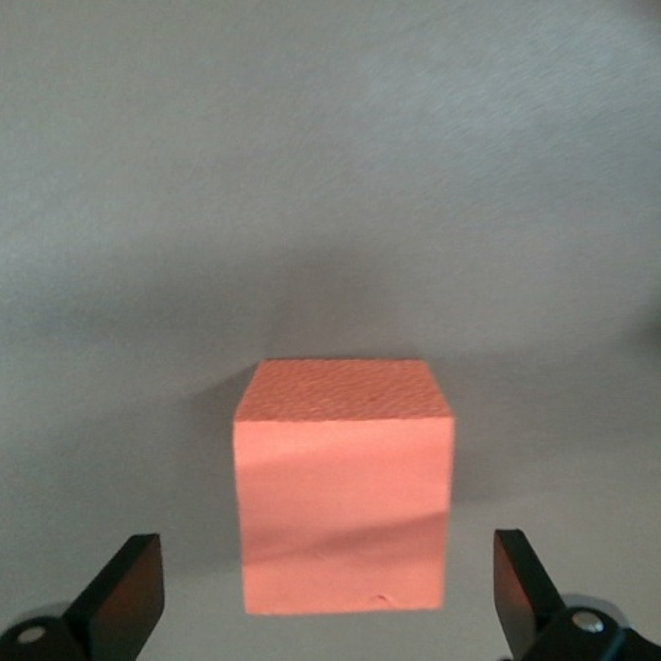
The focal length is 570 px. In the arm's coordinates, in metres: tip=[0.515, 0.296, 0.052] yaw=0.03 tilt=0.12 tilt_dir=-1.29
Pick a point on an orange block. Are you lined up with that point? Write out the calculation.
Orange block: at (344, 487)
Where the gripper would land: (328, 540)
Offset right in the image ≈ 0.005 m
Offset up in the image ≈ 0.019 m
Image right, in the arm's axes = (cos(yaw), sin(yaw)) = (cos(0.03), sin(0.03)) = (1.000, 0.030)
Image up, in the arm's axes = (-sin(yaw), cos(yaw)) = (-0.030, 1.000)
Move = offset right * image right + offset up * image up = 0.005 * (1.000, 0.030) + 0.019 * (-0.030, 1.000) = (0.004, 0.019) m
New position = tip + move = (0.515, 0.296) + (0.004, 0.019) = (0.519, 0.315) m
Length of the move = sqrt(0.004^2 + 0.019^2) = 0.019 m
Lined up (within 0.02 m)? 0.019 < 0.02, so yes
